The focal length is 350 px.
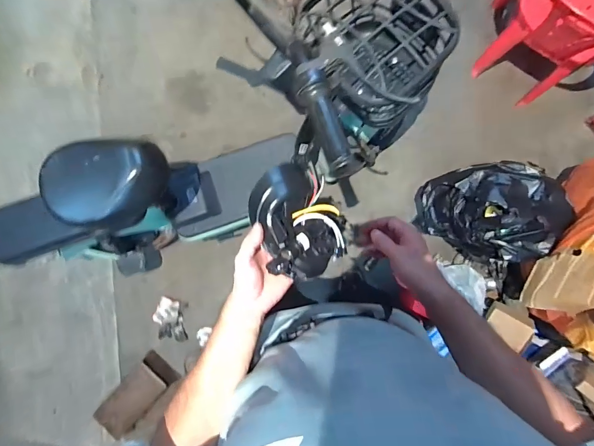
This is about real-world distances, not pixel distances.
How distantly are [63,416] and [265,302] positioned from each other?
70.45 inches

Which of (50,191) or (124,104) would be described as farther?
(124,104)

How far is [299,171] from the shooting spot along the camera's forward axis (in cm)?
50.8

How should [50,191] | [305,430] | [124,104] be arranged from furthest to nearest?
[124,104] > [50,191] > [305,430]

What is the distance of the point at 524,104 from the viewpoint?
151.9cm

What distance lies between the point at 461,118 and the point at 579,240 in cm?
84.3

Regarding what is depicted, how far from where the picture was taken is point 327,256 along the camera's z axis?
0.49 metres

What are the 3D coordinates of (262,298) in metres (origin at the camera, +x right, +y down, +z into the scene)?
(-0.050, 0.111, 0.507)

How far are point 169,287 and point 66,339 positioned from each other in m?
0.64

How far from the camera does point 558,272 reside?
0.97 meters

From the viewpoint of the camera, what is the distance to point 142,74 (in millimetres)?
1601

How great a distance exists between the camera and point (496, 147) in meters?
1.59

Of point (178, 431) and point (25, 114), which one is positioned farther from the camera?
point (25, 114)

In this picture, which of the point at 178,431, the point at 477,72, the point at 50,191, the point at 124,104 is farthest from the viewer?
the point at 124,104

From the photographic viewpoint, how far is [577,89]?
147.7 centimetres

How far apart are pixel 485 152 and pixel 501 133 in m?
0.10

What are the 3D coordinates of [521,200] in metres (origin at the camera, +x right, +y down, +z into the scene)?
(0.681, -0.069, 1.045)

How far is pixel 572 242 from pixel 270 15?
99.5 cm

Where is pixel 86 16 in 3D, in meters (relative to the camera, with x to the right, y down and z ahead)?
(-1.023, -1.003, 1.676)

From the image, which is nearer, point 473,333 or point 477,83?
point 473,333

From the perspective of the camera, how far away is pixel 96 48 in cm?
164.7

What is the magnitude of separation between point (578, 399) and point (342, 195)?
104.1cm

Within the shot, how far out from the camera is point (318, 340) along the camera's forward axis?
409 mm
